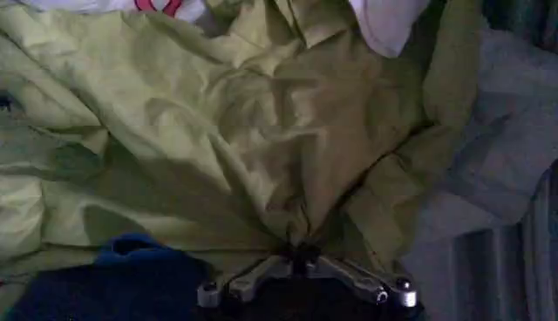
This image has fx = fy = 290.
What's the range from the camera to point <31, 247>? Answer: 29.5 cm
Q: distance between point <323, 56> and point <119, 31>? Answer: 18.5 cm
Camera-to-point <83, 117> range? Answer: 26.5 cm
